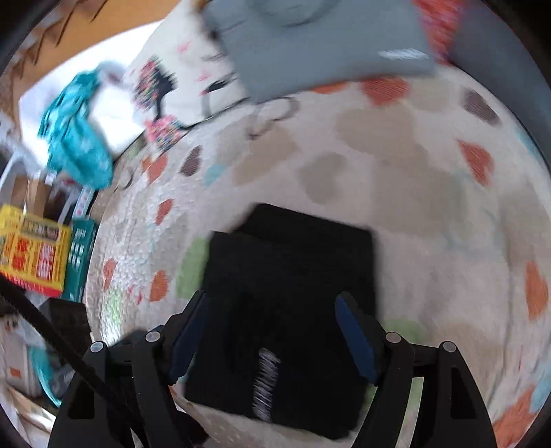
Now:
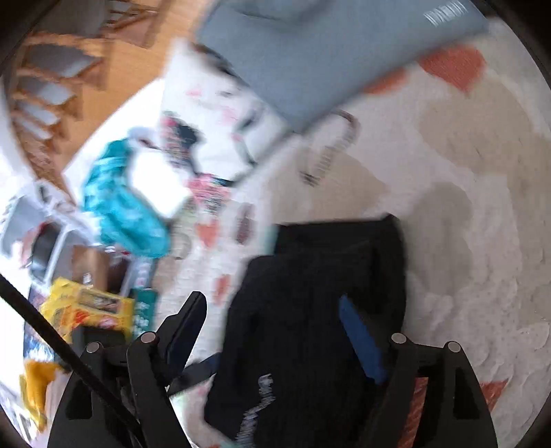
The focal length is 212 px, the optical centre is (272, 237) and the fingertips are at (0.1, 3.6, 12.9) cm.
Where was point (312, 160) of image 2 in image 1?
[258, 124]
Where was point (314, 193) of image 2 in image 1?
[253, 145]
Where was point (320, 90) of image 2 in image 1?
[286, 80]
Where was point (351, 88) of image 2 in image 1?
[307, 85]
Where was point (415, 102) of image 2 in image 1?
[343, 104]
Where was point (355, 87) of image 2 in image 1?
[310, 85]
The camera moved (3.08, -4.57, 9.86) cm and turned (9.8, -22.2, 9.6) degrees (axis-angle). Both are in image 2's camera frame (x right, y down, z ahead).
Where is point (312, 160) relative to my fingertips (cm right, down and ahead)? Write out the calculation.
Same point in image 1: (258, 124)
Lens distortion: too large to triangulate
Depth ≈ 25.7 cm
Right of the camera ≈ 5.2 cm
Down from the camera ≈ -9.9 cm
From the fingertips = (right, down, depth) - fingertips = (5.2, -9.9, 25.7) - (0.1, 3.6, 12.9) = (5.1, -13.5, 12.8) cm
Between the fingers? no
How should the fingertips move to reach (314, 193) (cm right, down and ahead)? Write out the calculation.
Same point in image 1: (253, 145)
Lens distortion: too large to triangulate
Depth ≈ 23.1 cm
Right of the camera ≈ 4.8 cm
Down from the camera ≈ -4.9 cm
From the fingertips = (right, down, depth) - fingertips = (4.8, -4.9, 23.1) - (0.1, 3.6, 12.9) = (4.7, -8.5, 10.2) cm
Between the fingers? no
